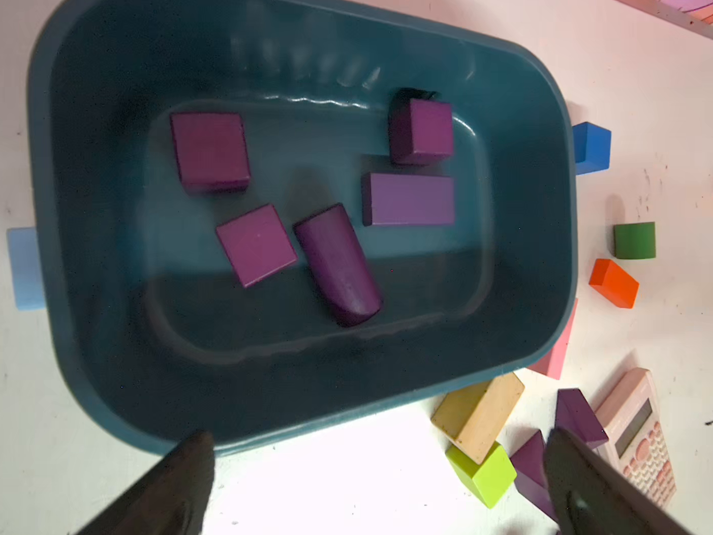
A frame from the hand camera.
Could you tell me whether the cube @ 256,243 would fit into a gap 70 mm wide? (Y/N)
Y
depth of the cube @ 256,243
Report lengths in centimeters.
Somewhere near 15.9 cm.
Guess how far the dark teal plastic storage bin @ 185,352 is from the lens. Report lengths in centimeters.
The depth is 17.0 cm.
